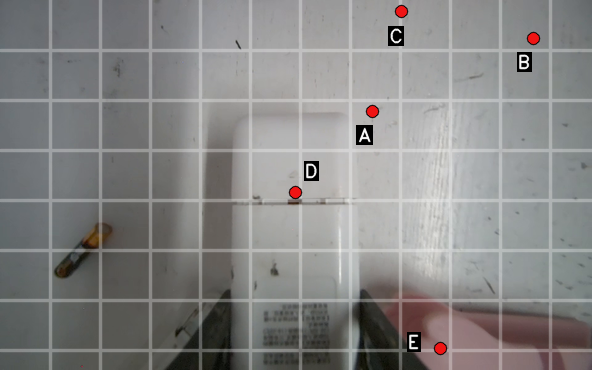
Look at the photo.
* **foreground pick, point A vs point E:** point E
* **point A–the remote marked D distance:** 7.9 cm
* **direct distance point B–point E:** 16.9 cm
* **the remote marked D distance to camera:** 8.6 cm
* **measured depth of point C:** 12.7 cm
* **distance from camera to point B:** 12.2 cm
